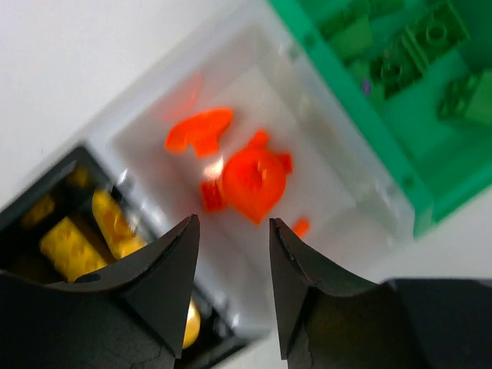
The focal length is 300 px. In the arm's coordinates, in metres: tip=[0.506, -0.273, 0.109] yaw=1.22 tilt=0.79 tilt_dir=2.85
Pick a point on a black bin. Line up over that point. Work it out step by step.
Black bin: pixel (46, 200)
Where the gripper would land: (243, 201)
Offset right in the picture: about -0.117 m
Offset up in the picture: about 0.005 m
Picture right, in the arm's axes = (cos(yaw), sin(yaw)) = (cos(1.22), sin(1.22)) = (0.344, 0.939)
Picture up, in the arm's axes = (-sin(yaw), cos(yaw)) = (-0.939, 0.344)
Move = offset right * picture right + offset up * picture up = -0.117 * (0.344, 0.939) + 0.005 * (-0.939, 0.344) = (-0.045, -0.108) m
Target = tip + move = (0.506, -0.273) + (-0.045, -0.108) = (0.461, -0.381) m
Distance to move = sqrt((-0.045)^2 + (-0.108)^2) = 0.117 m
Lined up to begin with (within 0.02 m)? 0.117 >= 0.02, so no
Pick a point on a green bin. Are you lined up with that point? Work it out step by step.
Green bin: pixel (361, 115)
Where the gripper would land: (243, 201)
Offset right in the picture: about 0.064 m
Offset up in the picture: about 0.054 m
Picture right, in the arm's axes = (cos(yaw), sin(yaw)) = (cos(1.22), sin(1.22)) = (0.344, 0.939)
Picture up, in the arm's axes = (-sin(yaw), cos(yaw)) = (-0.939, 0.344)
Move = offset right * picture right + offset up * picture up = 0.064 * (0.344, 0.939) + 0.054 * (-0.939, 0.344) = (-0.029, 0.079) m
Target = tip + move = (0.506, -0.273) + (-0.029, 0.079) = (0.477, -0.194) m
Distance to move = sqrt((-0.029)^2 + 0.079^2) = 0.084 m
Lined up (within 0.02 m)? 0.084 >= 0.02, so no
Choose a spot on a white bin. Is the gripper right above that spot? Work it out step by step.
White bin: pixel (330, 192)
Where the gripper would land: (243, 201)
Offset right in the picture: about 0.067 m
Offset up in the picture: about 0.005 m
Picture right, in the arm's axes = (cos(yaw), sin(yaw)) = (cos(1.22), sin(1.22)) = (0.344, 0.939)
Picture up, in the arm's axes = (-sin(yaw), cos(yaw)) = (-0.939, 0.344)
Move = offset right * picture right + offset up * picture up = 0.067 * (0.344, 0.939) + 0.005 * (-0.939, 0.344) = (0.018, 0.065) m
Target = tip + move = (0.506, -0.273) + (0.018, 0.065) = (0.524, -0.208) m
Distance to move = sqrt(0.018^2 + 0.065^2) = 0.067 m
Lined up (within 0.02 m)? 0.067 >= 0.02, so no
